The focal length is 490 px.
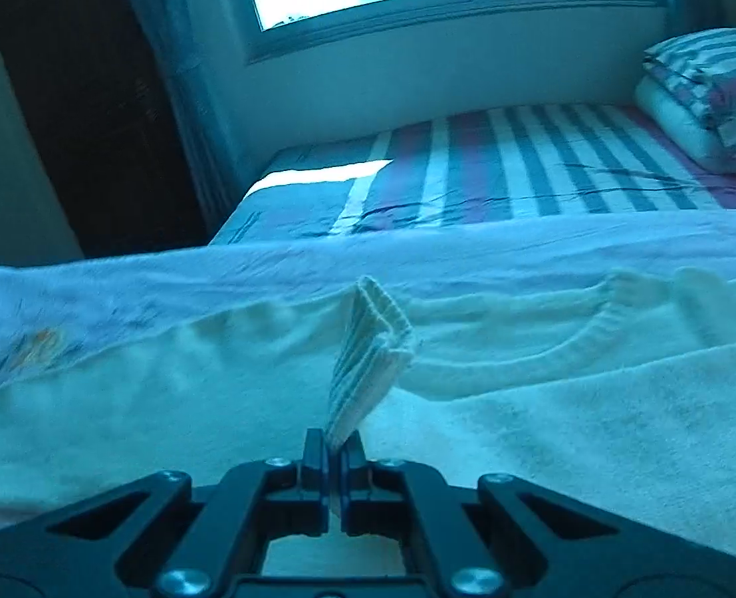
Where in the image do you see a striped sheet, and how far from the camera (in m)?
(512, 159), 1.272 m

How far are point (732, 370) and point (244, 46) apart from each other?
189.3 cm

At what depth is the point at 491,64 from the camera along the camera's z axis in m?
1.602

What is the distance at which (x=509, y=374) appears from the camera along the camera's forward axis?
0.810 ft

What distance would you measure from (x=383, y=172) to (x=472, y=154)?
262 millimetres

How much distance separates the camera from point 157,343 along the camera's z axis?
1.101 ft

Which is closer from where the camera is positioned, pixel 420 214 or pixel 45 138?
pixel 420 214

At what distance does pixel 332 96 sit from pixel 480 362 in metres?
1.696

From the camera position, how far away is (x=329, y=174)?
1.480m

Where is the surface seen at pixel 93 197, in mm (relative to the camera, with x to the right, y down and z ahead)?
(-1309, -509, 2098)

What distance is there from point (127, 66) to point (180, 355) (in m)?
1.921

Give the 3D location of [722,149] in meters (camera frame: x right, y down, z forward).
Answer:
(0.874, -0.377, 0.952)

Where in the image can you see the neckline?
(578, 332)

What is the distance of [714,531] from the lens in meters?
0.145

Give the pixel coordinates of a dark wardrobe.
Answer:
(80, 59)

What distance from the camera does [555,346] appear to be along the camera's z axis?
25.6 centimetres

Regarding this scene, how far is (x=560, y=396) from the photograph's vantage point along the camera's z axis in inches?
7.57

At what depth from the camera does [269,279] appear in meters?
0.377

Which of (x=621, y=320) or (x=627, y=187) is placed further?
(x=627, y=187)

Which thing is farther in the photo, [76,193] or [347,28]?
[76,193]
